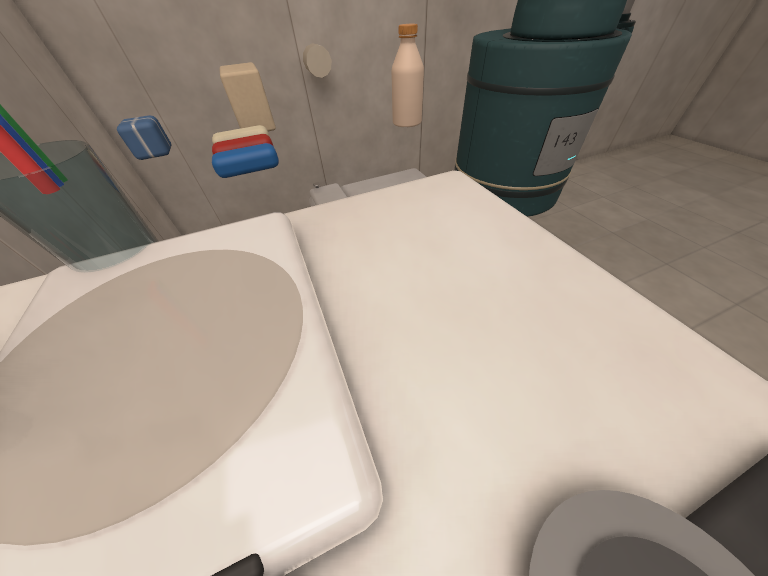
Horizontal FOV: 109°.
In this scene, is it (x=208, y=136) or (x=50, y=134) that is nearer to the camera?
(x=50, y=134)

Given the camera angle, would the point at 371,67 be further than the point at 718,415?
Yes

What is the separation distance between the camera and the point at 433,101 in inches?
58.82

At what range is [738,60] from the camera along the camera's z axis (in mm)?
2054

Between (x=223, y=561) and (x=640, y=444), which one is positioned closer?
(x=223, y=561)

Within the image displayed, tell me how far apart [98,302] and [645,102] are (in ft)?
10.78

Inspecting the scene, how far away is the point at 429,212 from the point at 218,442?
26.1cm

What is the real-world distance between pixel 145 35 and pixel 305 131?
60.3cm

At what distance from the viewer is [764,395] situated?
15.5cm

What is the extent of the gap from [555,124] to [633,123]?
2.59 meters

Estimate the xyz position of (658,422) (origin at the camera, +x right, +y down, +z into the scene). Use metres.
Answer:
(0.148, 0.072, 0.148)

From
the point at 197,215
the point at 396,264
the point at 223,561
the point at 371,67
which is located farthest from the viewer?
the point at 197,215

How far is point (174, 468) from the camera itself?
4.81 inches

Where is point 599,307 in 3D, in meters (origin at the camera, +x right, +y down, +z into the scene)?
(0.158, 0.014, 0.201)

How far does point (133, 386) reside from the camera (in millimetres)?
150

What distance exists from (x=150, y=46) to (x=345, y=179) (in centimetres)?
89.3

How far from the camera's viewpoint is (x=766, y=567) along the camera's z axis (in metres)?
0.10

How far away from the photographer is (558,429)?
14.8 cm

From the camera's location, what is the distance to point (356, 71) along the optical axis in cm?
126.8

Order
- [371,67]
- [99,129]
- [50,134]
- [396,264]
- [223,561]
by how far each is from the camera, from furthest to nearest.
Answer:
1. [371,67]
2. [99,129]
3. [50,134]
4. [396,264]
5. [223,561]

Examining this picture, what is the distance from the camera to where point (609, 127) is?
2158 millimetres

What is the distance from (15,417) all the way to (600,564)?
0.28m

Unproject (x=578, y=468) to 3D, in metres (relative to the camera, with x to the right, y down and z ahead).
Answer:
(0.096, 0.089, 0.136)
